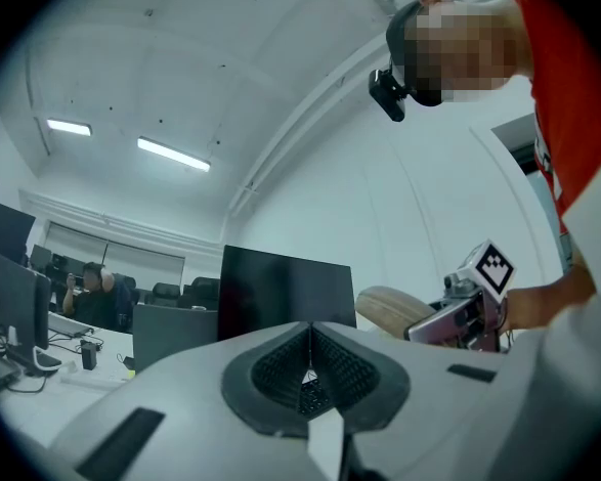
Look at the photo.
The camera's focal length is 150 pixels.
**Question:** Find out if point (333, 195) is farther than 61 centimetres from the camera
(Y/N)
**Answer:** Y

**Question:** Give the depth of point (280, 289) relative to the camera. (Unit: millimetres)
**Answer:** 529 millimetres

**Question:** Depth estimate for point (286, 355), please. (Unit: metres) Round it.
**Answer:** 0.08 metres

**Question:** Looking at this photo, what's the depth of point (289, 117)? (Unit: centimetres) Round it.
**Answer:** 143 centimetres

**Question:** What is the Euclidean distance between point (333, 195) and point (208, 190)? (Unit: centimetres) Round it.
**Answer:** 307 centimetres

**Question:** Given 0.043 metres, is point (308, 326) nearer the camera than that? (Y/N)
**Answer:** N

